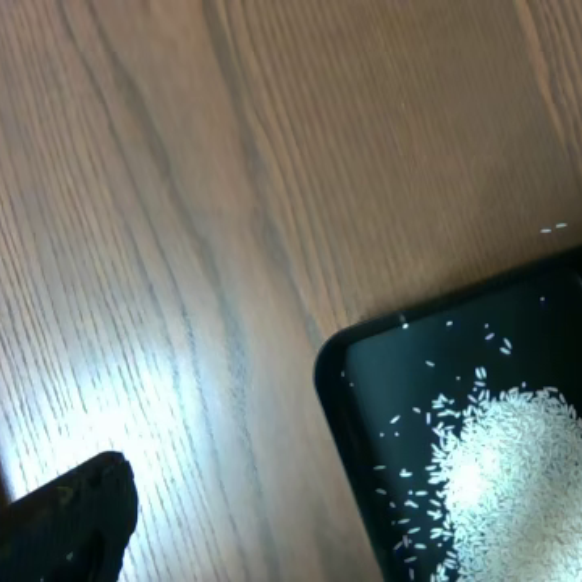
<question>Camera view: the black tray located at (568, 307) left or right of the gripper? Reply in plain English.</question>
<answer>Should be right.</answer>
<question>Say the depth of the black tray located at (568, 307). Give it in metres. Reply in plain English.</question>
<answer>Roughly 0.323 m.</answer>
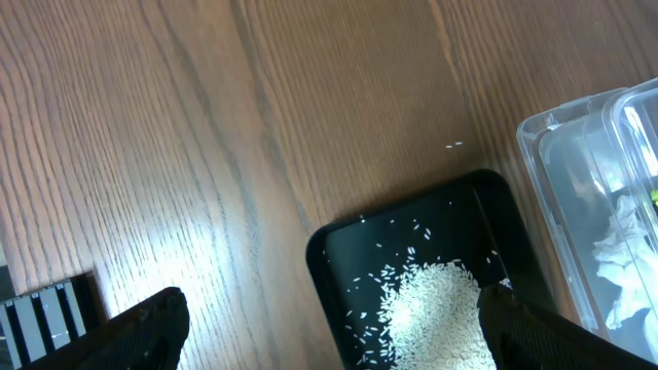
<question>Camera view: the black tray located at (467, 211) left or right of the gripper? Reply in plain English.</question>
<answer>Should be right.</answer>
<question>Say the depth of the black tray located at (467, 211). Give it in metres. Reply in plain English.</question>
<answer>Roughly 0.321 m.</answer>
